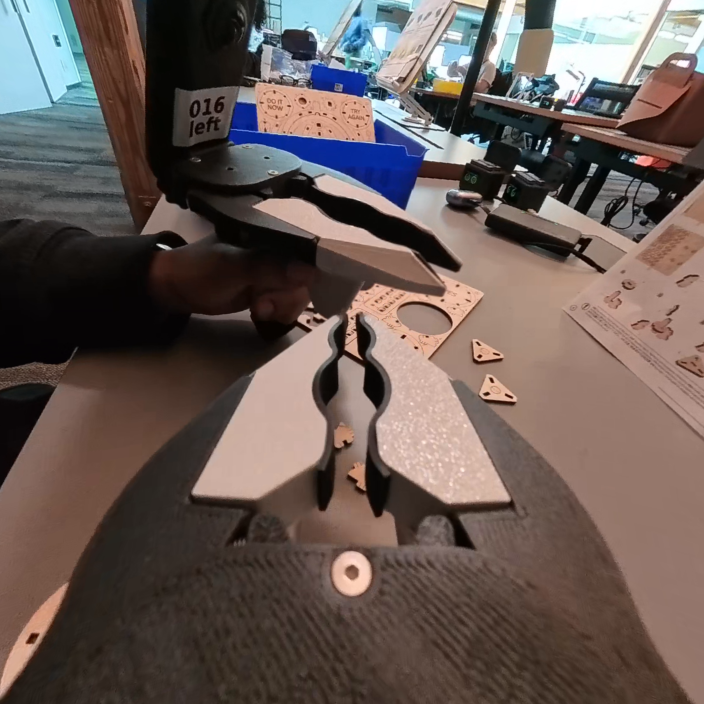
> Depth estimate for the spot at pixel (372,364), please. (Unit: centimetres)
10.2 centimetres
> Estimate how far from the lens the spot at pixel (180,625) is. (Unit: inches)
1.8 inches
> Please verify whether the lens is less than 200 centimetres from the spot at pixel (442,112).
No
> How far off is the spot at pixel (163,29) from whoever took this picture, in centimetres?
13.9 centimetres
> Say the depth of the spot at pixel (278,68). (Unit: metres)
1.552 metres
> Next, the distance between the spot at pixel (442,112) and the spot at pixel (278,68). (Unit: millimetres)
2908 millimetres
